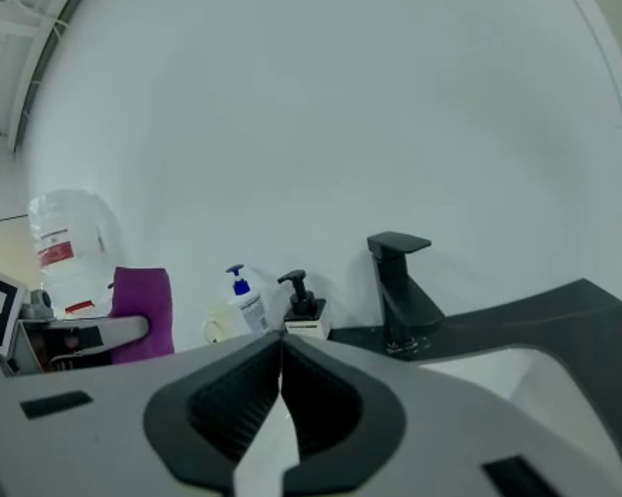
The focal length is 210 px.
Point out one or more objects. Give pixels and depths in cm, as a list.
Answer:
- dispenser [301, 300]: 40.2 cm

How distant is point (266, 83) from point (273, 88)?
0.02 metres

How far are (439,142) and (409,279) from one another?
8.68 inches

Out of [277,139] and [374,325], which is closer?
[277,139]

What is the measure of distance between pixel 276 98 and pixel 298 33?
141 millimetres

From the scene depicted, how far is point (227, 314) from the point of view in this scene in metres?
0.41

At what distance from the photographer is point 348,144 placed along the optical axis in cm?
33.9

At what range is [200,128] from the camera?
0.39 metres

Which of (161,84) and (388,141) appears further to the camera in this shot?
(161,84)

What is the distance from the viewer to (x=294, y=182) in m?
0.38

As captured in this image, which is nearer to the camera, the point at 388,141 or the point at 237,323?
the point at 388,141

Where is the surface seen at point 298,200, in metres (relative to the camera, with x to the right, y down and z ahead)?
(-0.021, -0.088, 0.388)

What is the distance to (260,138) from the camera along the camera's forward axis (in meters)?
0.37

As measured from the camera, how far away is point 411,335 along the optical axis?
0.702 feet

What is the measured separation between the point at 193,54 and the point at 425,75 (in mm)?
505

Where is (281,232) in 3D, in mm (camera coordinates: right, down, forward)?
(-56, -32, 414)

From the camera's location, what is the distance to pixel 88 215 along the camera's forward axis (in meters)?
0.55

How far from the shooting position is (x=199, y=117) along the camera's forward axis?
1.270 feet
